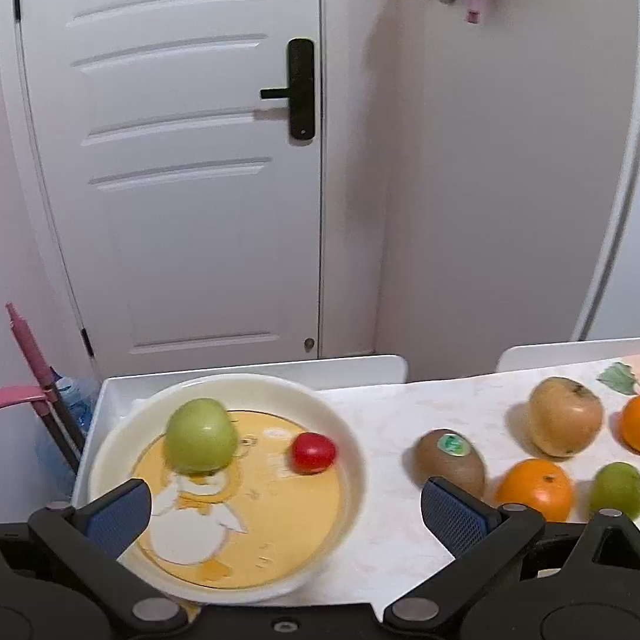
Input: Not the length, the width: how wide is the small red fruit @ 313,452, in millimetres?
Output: 35 mm
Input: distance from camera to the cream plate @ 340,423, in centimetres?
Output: Maybe 33.8 cm.
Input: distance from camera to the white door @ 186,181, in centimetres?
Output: That's 106.0 cm.
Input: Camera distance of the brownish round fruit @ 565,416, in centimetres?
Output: Maybe 30.6 cm.
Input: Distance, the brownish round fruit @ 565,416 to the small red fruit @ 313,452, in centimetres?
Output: approx 20.9 cm
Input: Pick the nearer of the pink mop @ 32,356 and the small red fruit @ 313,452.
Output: The nearer one is the small red fruit.
